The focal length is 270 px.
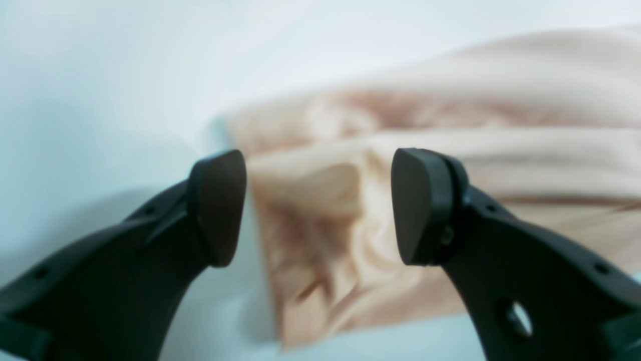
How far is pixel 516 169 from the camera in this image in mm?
164

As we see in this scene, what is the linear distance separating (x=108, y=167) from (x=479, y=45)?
250 millimetres

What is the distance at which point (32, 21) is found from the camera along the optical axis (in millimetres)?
179

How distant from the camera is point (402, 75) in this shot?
0.546 ft

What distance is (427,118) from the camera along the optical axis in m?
0.167

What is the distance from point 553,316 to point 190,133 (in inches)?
7.51

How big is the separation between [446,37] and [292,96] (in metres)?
0.103

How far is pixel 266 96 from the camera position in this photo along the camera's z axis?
0.566ft

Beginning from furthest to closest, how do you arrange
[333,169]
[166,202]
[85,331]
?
1. [333,169]
2. [166,202]
3. [85,331]

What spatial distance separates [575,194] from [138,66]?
0.287 m

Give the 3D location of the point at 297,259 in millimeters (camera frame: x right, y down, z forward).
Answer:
(-17, 46, 166)

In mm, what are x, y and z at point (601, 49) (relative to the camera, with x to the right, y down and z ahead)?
(169, -82, 162)

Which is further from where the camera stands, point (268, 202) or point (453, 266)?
point (268, 202)

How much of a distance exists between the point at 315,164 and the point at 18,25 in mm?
226

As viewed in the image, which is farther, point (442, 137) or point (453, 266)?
point (442, 137)

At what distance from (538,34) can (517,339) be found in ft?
0.608

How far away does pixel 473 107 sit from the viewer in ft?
0.542

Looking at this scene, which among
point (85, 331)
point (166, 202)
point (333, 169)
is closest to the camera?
point (85, 331)

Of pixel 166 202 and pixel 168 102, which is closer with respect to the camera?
pixel 166 202

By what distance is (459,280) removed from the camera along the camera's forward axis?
0.081m

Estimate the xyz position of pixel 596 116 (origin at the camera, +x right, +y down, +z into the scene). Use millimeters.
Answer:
(164, -40, 162)

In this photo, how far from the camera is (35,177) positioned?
180mm

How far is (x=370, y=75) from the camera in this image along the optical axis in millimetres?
168
